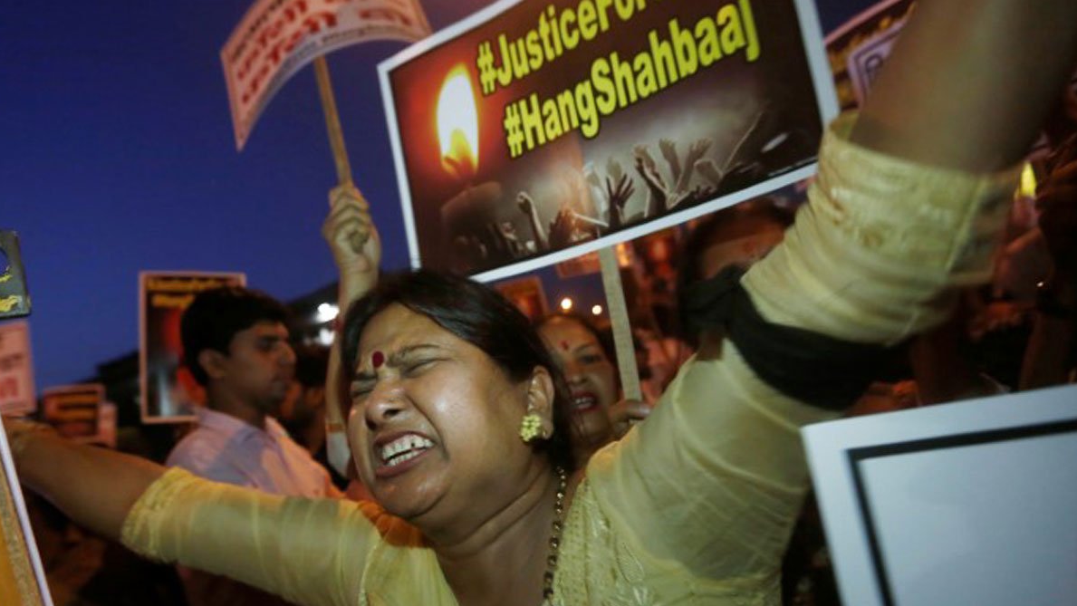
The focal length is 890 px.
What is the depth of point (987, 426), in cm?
49.7
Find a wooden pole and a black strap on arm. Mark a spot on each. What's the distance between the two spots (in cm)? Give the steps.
Wooden pole: pixel (620, 324), depth ≈ 118.1 cm
Black strap on arm: pixel (783, 345), depth ≈ 59.0 cm
Gap across the image ≈ 7.4 cm
Depth gap = 118.1 - 59.0 = 59.1 cm
Straight-line distance = sqrt(gap across the image^2 + depth gap^2) = sqrt(7.4^2 + 59.1^2) = 59.6 cm
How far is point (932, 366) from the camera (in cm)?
111.3
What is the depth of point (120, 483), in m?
1.094
